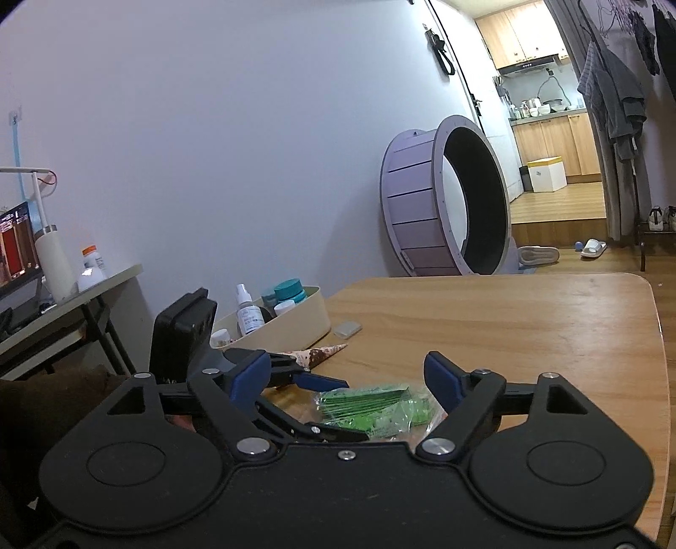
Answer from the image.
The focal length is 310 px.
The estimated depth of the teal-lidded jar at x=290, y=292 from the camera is 480 millimetres.
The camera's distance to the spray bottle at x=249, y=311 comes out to 449 millimetres.
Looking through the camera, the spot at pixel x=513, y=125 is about 2838 millimetres away.
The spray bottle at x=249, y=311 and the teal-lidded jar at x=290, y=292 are 69 millimetres apart.
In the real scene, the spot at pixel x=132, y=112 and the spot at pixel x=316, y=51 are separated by 891 millimetres, point to point.
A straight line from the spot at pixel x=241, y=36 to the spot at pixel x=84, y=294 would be 1173 millimetres long.
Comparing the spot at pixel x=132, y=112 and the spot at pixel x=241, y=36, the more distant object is the spot at pixel x=241, y=36.
